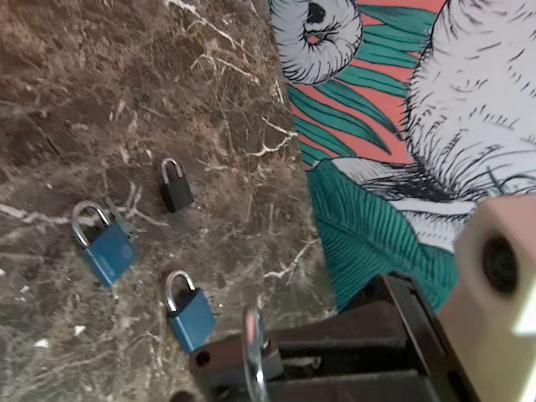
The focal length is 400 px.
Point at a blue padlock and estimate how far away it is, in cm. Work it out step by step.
Location: (111, 254)
Edge pixels: (79, 202), (123, 274)
Span in the image = √((123 − 79)² + (274 − 202)²) = 84 px
Physical span ≈ 6.3 cm
Depth = focal length × physical span / span in the image = 400 × 6.3 / 84 = 30.0 cm
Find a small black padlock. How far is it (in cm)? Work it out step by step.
Location: (178, 190)
Edge pixels: (165, 158), (182, 209)
Span in the image = √((182 − 165)² + (209 − 158)²) = 54 px
Physical span ≈ 5.3 cm
Depth = focal length × physical span / span in the image = 400 × 5.3 / 54 = 39.3 cm
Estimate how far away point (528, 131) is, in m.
0.586
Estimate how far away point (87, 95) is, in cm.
34.6
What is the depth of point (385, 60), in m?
0.687
